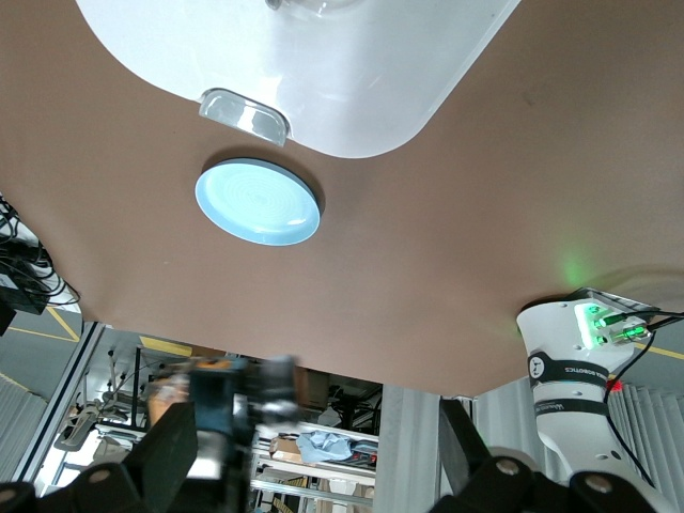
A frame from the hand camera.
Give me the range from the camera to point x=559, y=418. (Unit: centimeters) approximately 65.8 cm
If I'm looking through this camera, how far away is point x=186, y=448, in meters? approximately 0.140 m
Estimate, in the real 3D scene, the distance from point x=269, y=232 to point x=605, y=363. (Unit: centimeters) approximately 59.8 cm
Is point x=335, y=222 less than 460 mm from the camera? no
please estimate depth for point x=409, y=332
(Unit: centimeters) approximately 96.4 cm
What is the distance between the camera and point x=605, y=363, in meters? approximately 0.683 m
